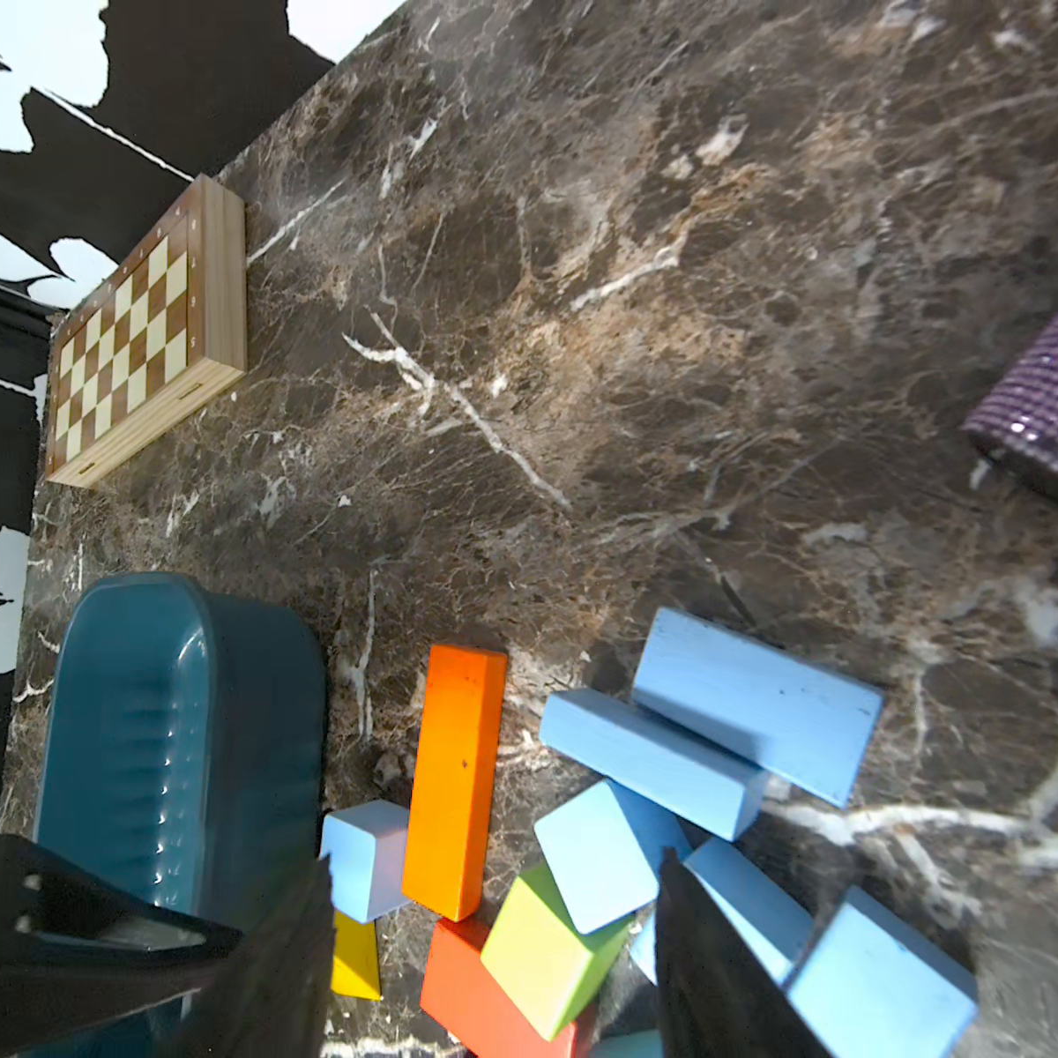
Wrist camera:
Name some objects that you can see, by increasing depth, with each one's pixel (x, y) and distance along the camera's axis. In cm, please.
light blue wooden block: [871, 986]; 14.0 cm
light blue wooden block: [775, 927]; 14.7 cm
light blue wooden block: [808, 726]; 15.4 cm
light blue wooden block: [702, 783]; 15.7 cm
light blue wooden block: [603, 849]; 16.9 cm
yellow green wooden block: [550, 972]; 17.4 cm
orange wooden block: [458, 993]; 20.6 cm
orange wooden block: [450, 806]; 21.8 cm
light blue wooden block: [365, 844]; 22.2 cm
teal plastic container: [182, 769]; 35.6 cm

